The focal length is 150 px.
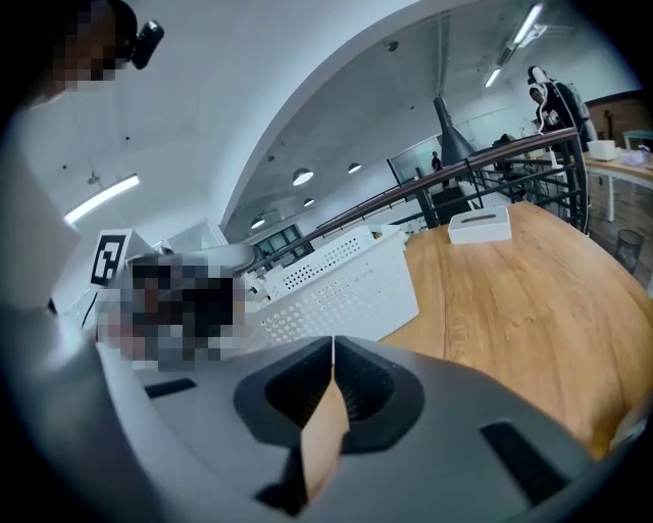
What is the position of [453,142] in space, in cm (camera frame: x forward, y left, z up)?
(34.7, -38.7, 38.2)

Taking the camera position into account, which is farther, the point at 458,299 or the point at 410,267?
the point at 410,267

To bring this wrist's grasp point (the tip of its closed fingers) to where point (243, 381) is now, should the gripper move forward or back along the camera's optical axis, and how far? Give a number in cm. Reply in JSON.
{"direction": "back", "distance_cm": 6.1}

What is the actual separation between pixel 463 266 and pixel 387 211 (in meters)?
5.66

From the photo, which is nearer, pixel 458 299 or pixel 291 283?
pixel 458 299

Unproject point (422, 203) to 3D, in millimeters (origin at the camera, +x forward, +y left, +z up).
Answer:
(956, -622, 396)

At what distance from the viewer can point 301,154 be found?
3750 millimetres

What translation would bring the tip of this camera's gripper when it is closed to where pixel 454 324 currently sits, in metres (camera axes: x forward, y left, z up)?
(0.140, -0.247, -0.075)

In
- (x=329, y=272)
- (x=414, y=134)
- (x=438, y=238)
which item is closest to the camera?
(x=329, y=272)

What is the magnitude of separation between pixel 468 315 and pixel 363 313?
0.22 meters

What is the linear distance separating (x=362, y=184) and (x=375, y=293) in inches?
251.70

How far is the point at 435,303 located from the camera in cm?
32.1

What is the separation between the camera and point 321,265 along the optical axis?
49.0 cm

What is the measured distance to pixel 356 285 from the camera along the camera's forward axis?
0.27 meters

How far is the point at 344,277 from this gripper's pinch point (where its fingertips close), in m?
0.15

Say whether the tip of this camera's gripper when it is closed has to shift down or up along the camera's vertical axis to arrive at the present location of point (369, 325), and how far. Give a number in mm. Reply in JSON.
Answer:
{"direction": "down", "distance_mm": 82}

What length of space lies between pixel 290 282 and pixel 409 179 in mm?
6413

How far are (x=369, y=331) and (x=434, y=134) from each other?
6.42 meters

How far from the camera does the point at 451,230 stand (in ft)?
1.51

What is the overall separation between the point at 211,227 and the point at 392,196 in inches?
127.64

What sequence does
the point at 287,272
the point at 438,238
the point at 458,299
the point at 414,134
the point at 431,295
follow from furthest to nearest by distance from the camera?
1. the point at 414,134
2. the point at 438,238
3. the point at 287,272
4. the point at 431,295
5. the point at 458,299

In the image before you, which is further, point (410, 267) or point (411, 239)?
point (411, 239)

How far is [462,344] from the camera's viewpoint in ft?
0.67

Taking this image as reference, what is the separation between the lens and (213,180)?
6.900 ft

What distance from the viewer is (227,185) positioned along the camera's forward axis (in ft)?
6.36

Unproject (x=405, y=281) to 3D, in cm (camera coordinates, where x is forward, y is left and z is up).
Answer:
(28.6, -14.1, -4.2)

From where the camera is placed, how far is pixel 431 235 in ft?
2.12
